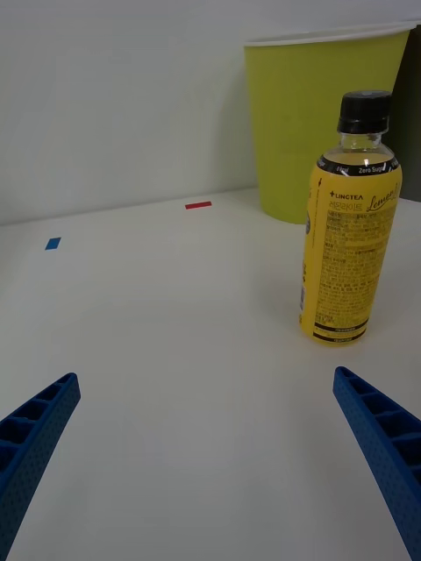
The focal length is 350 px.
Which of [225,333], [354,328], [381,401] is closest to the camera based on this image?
[381,401]

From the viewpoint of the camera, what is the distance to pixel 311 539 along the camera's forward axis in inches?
7.67

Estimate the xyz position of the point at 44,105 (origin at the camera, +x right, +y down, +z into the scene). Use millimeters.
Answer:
(-252, -270, 522)

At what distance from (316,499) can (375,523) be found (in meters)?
0.034

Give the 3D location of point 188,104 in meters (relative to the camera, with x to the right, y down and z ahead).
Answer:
(-0.034, -0.282, 0.544)

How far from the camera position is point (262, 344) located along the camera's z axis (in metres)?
0.331

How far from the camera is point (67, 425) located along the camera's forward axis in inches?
10.95

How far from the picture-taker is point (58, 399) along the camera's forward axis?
0.403ft

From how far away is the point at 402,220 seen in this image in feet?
1.625

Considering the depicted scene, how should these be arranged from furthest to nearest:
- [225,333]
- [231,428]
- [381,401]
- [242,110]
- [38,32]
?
1. [242,110]
2. [38,32]
3. [225,333]
4. [231,428]
5. [381,401]

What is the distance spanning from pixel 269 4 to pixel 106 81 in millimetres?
259

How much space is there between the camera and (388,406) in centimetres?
11.4

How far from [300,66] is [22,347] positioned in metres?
0.431

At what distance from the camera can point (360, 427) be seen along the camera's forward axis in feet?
0.369

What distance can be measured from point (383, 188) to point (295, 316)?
0.545 feet

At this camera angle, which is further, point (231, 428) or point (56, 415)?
point (231, 428)

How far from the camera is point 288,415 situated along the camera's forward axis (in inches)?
10.38

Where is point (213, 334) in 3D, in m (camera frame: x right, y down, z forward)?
(0.004, 0.053, 0.350)

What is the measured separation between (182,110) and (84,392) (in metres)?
0.450

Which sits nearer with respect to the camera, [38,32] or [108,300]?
[108,300]

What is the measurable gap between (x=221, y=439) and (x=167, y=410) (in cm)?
5.2

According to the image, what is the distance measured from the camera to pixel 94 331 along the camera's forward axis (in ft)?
1.228

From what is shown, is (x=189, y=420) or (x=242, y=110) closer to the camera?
(x=189, y=420)
